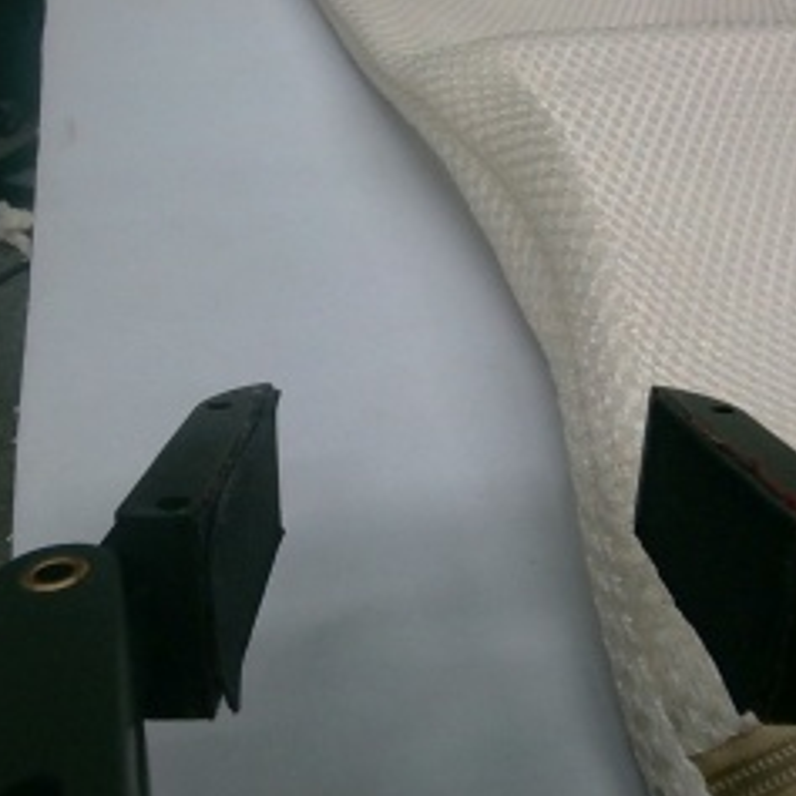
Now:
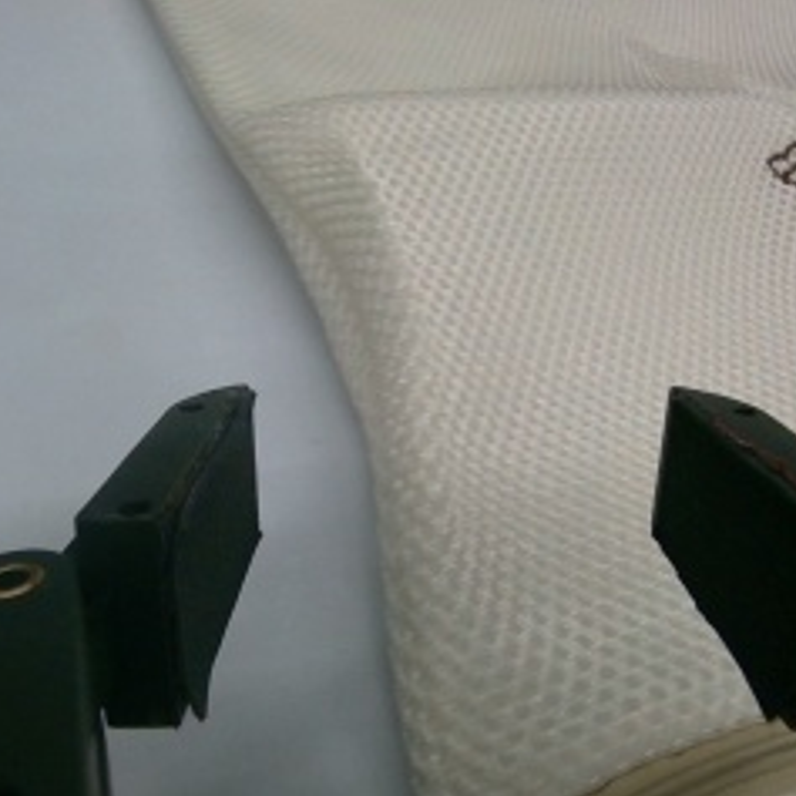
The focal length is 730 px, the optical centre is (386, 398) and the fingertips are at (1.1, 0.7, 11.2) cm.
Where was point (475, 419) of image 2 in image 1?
[661, 343]
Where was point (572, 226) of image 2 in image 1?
[750, 159]
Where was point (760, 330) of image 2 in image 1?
out of view
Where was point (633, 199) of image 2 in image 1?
out of view
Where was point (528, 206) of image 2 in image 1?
[704, 139]
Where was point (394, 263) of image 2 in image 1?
[573, 191]
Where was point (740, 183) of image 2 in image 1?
out of view
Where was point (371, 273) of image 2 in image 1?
[549, 201]
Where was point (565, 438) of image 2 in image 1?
[754, 365]
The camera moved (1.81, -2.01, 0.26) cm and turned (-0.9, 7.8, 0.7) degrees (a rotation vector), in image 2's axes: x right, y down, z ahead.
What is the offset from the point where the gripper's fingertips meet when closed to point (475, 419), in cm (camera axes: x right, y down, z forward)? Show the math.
Match in image 1: (661, 343)
Lens distortion: small
Corrected for the turn = (661, 343) rotated by (0.9, -7.8, -0.7) degrees = (552, 331)
Shift in y = 331 - 419 = -88 px
Pixels from centre = 331 - 398 = -67 px
Depth = (focal length * move down - pixels from centre * move ahead) / shift = (730 * (-2.01) - (-67) * 0.26) / (-88) = (-1467.3 - (-17.42)) / (-88) = -1449.88 / (-88) = 16.5 cm
Right of the camera = (x - centre x) * depth / focal length = (475 - 386) * 16.5 / 730 = 2.0 cm
Down from the camera = (y - centre y) * depth / focal length = (419 - 398) * 16.5 / 730 = 0.5 cm
Offset = (right, down, depth) - fingertips = (2.0, 0.5, 16.5) - (1.1, 0.7, 11.2) = (0.9, -0.2, 5.3) cm
Between the fingers? no
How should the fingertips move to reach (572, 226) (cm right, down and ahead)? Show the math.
Match in image 1: (750, 159)
Lens distortion: small
Corrected for the turn = (750, 159) rotated by (0.9, -7.8, -0.7) degrees = (632, 156)
Shift in y = 156 - 226 = -70 px
Pixels from centre = 156 - 398 = -242 px
Depth = (focal length * move down - pixels from centre * move ahead) / shift = (730 * (-2.01) - (-242) * 0.26) / (-70) = (-1467.3 - (-62.92)) / (-70) = -1404.38 / (-70) = 20.1 cm
Right of the camera = (x - centre x) * depth / focal length = (572 - 386) * 20.1 / 730 = 5.1 cm
Down from the camera = (y - centre y) * depth / focal length = (226 - 398) * 20.1 / 730 = -4.7 cm
Offset = (right, down, depth) - fingertips = (5.1, -4.7, 20.1) - (1.1, 0.7, 11.2) = (4.0, -5.4, 8.9) cm
Between the fingers? no
